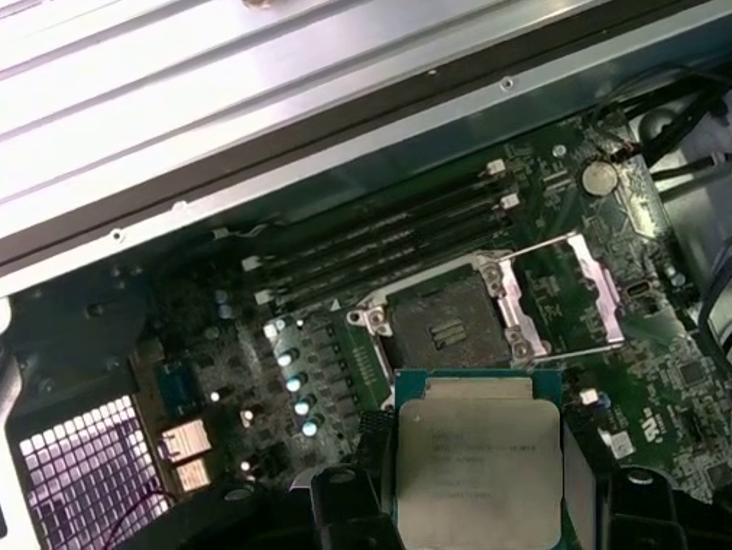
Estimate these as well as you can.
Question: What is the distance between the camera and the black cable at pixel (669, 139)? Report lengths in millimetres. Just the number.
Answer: 345

